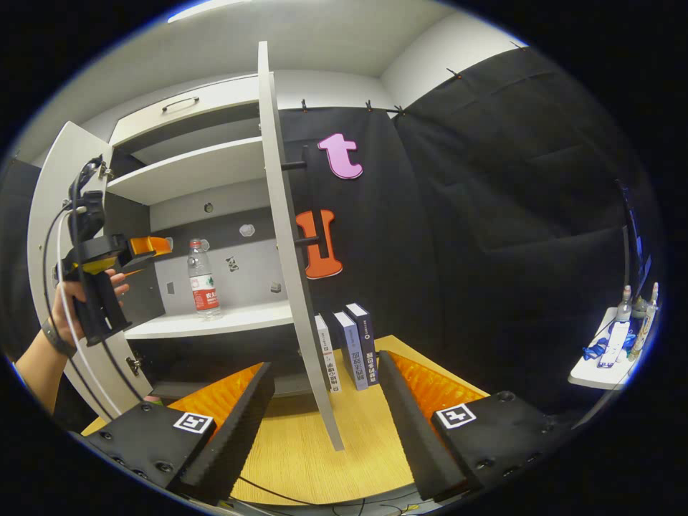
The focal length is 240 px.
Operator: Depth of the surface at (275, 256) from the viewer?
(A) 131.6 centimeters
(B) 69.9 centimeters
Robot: B
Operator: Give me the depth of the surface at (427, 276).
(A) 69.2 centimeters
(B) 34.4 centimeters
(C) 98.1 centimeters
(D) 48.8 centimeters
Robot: C
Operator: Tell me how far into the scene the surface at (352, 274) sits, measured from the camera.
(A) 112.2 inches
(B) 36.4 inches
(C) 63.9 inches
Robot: B
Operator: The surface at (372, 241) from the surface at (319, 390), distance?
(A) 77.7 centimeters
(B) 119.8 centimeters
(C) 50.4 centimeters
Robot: A
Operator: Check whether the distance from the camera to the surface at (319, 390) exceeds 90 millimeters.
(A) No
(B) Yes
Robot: B
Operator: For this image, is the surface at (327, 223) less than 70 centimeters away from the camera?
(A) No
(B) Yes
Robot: A
